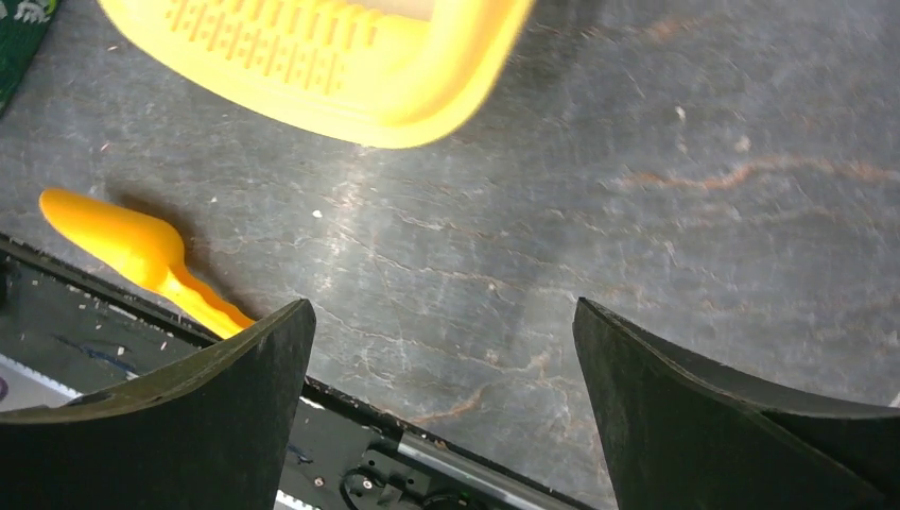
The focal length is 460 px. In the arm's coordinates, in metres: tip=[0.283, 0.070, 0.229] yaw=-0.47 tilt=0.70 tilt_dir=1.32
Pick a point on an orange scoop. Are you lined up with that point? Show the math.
Orange scoop: at (123, 236)
Where the gripper would land if lowered vertically: (496, 222)
Offset right in the image ≈ -0.299 m
Offset up in the image ≈ -0.008 m
Image right, in the arm's axes = (cos(yaw), sin(yaw)) = (cos(-0.47), sin(-0.47)) = (0.892, -0.453)
Image up, in the arm's axes = (-sin(yaw), cos(yaw)) = (0.453, 0.892)
Move = offset right × image right + offset up × image up = -0.299 × (0.892, -0.453) + (-0.008) × (0.453, 0.892) = (-0.270, 0.128) m
New position = tip + move = (0.283, 0.070) + (-0.270, 0.128) = (0.013, 0.198) m
Length of the move = √((-0.270)² + 0.128²) = 0.299 m
Lined up (within 0.02 m)? 0.299 ≥ 0.02, so no
